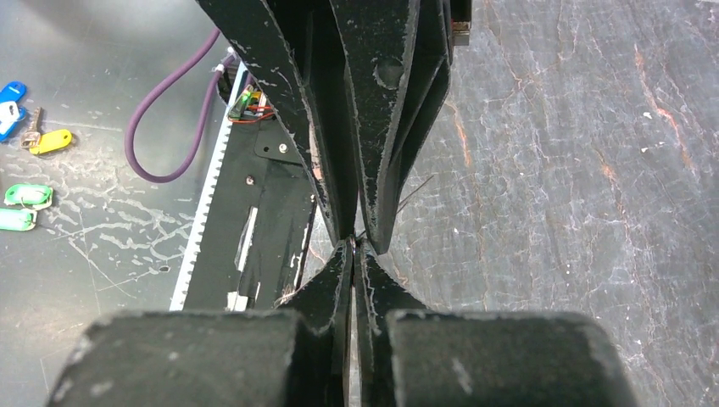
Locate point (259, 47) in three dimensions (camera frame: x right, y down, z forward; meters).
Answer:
(-0.027, -0.043, 0.099)

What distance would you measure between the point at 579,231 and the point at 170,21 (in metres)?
0.56

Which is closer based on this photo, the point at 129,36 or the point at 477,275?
the point at 477,275

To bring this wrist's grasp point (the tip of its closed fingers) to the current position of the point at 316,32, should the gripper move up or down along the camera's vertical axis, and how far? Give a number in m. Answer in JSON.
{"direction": "up", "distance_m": 0.067}

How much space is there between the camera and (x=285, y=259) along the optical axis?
0.40 m

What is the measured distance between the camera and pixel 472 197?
0.42m

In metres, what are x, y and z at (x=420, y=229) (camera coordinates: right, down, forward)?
(0.071, 0.028, 0.414)

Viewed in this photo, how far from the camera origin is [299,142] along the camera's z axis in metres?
0.12

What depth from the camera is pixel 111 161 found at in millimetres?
422

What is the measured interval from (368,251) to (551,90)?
43.9 cm

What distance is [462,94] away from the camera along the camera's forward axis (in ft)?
1.49

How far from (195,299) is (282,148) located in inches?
7.45

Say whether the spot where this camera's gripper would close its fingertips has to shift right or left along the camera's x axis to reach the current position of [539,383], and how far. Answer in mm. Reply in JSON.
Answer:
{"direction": "right", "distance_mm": 16}

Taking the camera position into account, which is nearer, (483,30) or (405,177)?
(405,177)

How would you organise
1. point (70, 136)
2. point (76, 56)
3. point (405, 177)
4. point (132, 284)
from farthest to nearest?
point (76, 56) > point (70, 136) > point (132, 284) > point (405, 177)

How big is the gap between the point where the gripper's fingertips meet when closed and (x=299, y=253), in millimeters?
265

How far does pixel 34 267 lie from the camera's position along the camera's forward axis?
39.4 centimetres

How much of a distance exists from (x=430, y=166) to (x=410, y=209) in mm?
57

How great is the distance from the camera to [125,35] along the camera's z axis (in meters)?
0.46

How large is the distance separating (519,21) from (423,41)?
0.45 meters

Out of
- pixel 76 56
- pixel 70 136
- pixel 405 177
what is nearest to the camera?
pixel 405 177

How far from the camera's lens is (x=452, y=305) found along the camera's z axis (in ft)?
1.30

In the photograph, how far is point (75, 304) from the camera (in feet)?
1.27

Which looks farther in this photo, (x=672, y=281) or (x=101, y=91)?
(x=101, y=91)

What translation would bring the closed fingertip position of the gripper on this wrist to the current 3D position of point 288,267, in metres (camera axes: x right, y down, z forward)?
(-0.074, 0.052, 0.252)

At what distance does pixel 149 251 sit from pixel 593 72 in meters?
0.58

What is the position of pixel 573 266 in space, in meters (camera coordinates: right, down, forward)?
(0.242, 0.069, 0.408)
